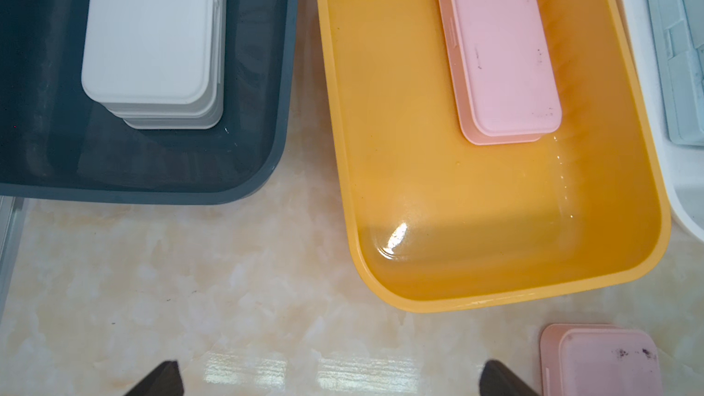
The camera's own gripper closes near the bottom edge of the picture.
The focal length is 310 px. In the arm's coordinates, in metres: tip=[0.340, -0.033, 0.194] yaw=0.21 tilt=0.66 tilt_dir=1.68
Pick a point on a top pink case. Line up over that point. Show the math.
Top pink case: at (499, 55)
Going straight down, the gripper lands at: (318, 305)
Offset right in the image ≈ 0.164 m
Offset up in the image ≈ 0.210 m
Image right, in the arm's axes = (cos(yaw), sin(yaw)) = (cos(0.21), sin(0.21)) = (0.978, 0.208)
Image up, in the arm's axes = (-sin(yaw), cos(yaw)) = (-0.208, 0.978)
Move = offset right × image right + offset up × image up = 0.164 × (0.978, 0.208) + 0.210 × (-0.208, 0.978) = (0.117, 0.239) m
New position = tip + move = (0.340, -0.033) + (0.117, 0.239) = (0.457, 0.206) m
Length of the move = √(0.117² + 0.239²) = 0.266 m
Lined up already (within 0.02 m)? 0.266 ≥ 0.02, so no
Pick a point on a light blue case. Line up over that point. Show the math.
Light blue case: at (690, 130)
Going straight down, the gripper lands at: (318, 305)
Offset right in the image ≈ 0.352 m
Offset up in the image ≈ 0.149 m
Image right, in the arm's axes = (cos(yaw), sin(yaw)) = (cos(0.21), sin(0.21)) = (0.978, 0.208)
Image up, in the arm's axes = (-sin(yaw), cos(yaw)) = (-0.208, 0.978)
Move = offset right × image right + offset up × image up = 0.352 × (0.978, 0.208) + 0.149 × (-0.208, 0.978) = (0.313, 0.219) m
New position = tip + move = (0.340, -0.033) + (0.313, 0.219) = (0.653, 0.186) m
Length of the move = √(0.313² + 0.219²) = 0.382 m
Lined up already (within 0.02 m)? 0.382 ≥ 0.02, so no
